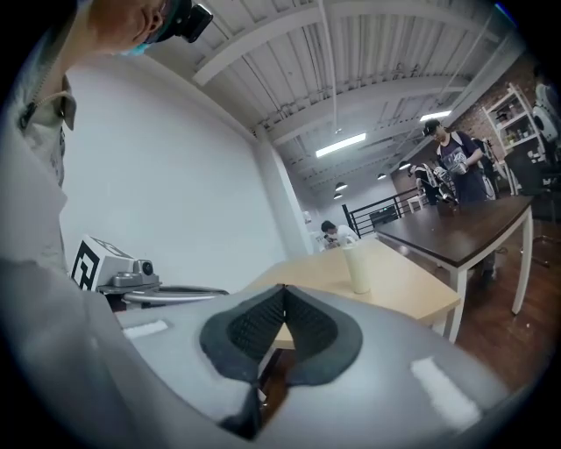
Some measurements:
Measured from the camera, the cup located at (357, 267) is 0.39 metres away.
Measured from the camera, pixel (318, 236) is 2.57 metres away.
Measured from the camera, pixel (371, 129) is 2.76 metres away.
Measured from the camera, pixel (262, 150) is 1.92 metres away.
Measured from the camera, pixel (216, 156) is 1.06 metres away.
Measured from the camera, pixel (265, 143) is 1.91 metres away.
